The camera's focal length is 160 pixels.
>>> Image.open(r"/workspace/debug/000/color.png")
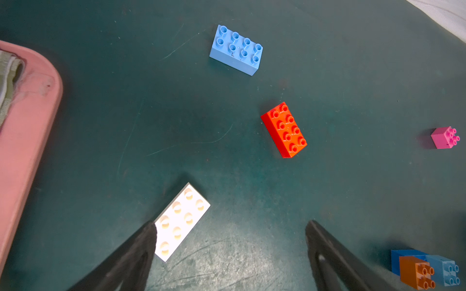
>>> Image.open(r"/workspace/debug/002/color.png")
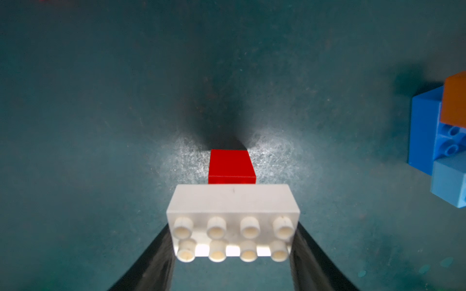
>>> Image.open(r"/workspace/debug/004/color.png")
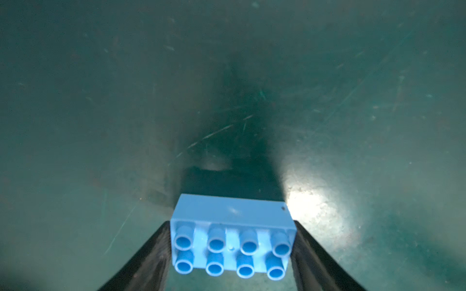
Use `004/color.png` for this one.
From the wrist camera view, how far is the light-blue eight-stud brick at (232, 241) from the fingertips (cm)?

1.7 centimeters

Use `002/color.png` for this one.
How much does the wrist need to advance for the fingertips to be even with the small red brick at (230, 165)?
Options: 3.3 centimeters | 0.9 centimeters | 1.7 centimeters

3.3 centimeters

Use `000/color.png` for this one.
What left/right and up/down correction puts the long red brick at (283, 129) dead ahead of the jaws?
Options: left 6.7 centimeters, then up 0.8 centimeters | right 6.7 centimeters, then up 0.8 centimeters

right 6.7 centimeters, then up 0.8 centimeters

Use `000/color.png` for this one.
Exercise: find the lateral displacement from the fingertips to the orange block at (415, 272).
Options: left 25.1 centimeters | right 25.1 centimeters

right 25.1 centimeters

